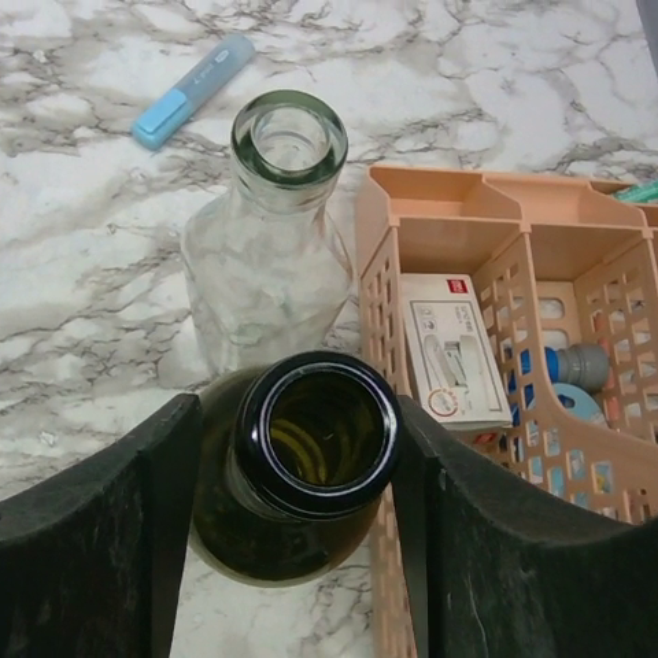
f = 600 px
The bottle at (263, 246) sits 63 mm from the gripper's fingertips.
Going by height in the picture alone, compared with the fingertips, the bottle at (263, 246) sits higher.
